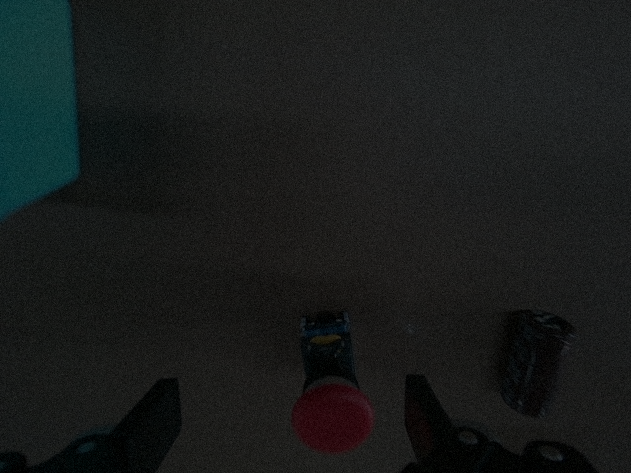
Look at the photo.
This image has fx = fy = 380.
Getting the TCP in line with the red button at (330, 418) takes 1.6 cm to the right and 1.9 cm down.
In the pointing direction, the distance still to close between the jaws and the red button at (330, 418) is 0.6 cm.
